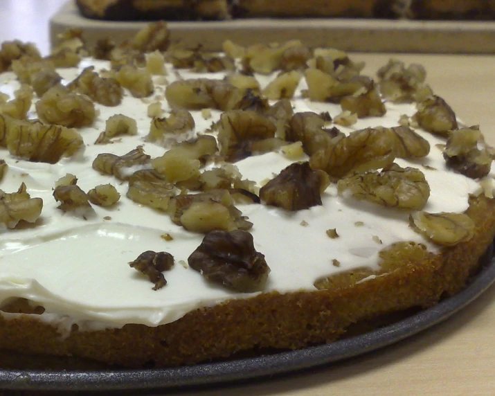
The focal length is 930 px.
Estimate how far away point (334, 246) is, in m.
0.243
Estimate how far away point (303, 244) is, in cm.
24.2
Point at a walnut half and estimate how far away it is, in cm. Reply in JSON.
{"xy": [230, 261], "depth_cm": 22.5}
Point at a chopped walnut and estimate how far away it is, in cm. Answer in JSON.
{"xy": [388, 187], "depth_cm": 26.0}
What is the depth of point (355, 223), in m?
0.252
